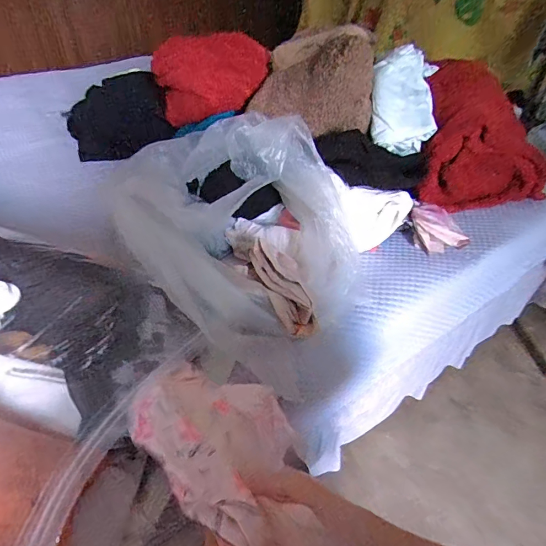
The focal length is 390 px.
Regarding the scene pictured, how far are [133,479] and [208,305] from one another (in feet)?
0.747

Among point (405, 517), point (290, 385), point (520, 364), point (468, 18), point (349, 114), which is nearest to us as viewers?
point (290, 385)

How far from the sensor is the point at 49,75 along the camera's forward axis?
1502mm

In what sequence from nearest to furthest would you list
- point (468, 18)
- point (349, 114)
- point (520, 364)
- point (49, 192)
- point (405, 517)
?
point (349, 114) → point (405, 517) → point (49, 192) → point (520, 364) → point (468, 18)

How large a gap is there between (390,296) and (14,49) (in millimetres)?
2168

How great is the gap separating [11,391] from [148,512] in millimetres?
210

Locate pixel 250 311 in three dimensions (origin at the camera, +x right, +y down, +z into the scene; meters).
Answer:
(-0.033, 0.057, 0.580)

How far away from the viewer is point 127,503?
45.7 cm

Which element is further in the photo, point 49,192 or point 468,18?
point 468,18

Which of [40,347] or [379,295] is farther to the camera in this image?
[379,295]

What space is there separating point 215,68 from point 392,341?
0.750m

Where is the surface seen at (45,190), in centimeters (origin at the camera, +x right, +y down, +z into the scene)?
(-61.6, -22.3, 106.2)

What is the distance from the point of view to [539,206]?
103.0cm

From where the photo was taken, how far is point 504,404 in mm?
1095

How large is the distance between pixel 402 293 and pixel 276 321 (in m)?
0.295

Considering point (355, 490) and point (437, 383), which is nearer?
point (355, 490)

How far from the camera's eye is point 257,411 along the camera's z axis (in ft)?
1.339

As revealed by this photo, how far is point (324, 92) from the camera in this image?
792mm

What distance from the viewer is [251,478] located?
1.168 ft

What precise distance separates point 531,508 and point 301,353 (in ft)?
2.503

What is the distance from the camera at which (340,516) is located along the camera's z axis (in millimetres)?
367

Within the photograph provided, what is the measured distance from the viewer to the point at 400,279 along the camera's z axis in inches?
30.97

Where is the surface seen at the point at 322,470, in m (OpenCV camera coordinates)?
(0.106, 0.424, 0.842)
